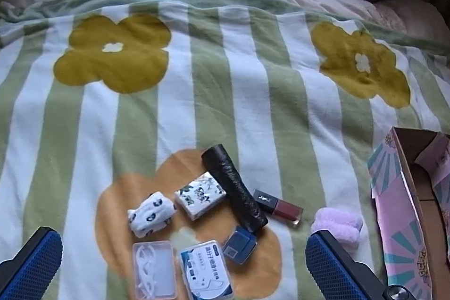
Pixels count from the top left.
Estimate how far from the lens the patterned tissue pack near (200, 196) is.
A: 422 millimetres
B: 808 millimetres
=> A: 422 millimetres
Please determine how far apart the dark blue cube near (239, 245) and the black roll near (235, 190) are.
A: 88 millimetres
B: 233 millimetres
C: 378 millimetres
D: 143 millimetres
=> A: 88 millimetres
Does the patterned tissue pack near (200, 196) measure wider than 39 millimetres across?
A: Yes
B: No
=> A: Yes
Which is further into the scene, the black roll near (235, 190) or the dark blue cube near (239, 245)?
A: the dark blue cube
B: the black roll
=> B: the black roll
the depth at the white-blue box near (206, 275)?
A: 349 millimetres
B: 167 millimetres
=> A: 349 millimetres
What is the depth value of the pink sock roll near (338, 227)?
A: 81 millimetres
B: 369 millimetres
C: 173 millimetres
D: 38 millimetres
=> B: 369 millimetres
